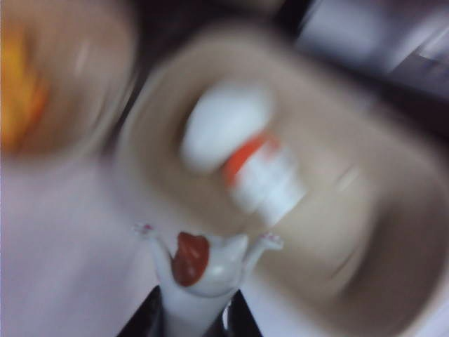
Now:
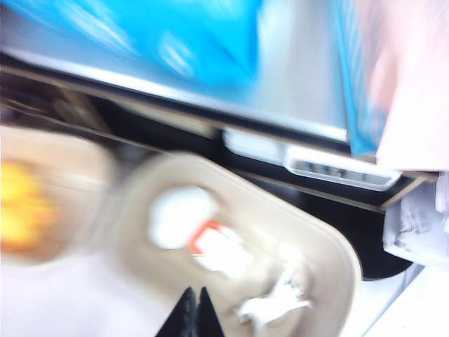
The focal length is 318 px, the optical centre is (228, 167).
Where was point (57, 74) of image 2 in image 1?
out of view
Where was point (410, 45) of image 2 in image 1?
out of view
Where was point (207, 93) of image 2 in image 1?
out of view
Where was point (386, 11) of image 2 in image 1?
out of view
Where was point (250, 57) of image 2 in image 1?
out of view
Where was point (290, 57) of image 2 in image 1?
out of view
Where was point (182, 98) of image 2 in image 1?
out of view
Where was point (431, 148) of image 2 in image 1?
out of view
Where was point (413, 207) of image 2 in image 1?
out of view
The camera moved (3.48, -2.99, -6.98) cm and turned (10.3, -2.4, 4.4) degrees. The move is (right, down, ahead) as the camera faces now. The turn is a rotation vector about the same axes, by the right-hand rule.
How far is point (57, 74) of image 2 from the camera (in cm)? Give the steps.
Same point in image 1: out of view, so can't triangulate
Depth by eye ≈ 23.2 cm
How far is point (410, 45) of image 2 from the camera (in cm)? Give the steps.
Same point in image 1: out of view, so can't triangulate
Depth by eye ≈ 14.6 cm
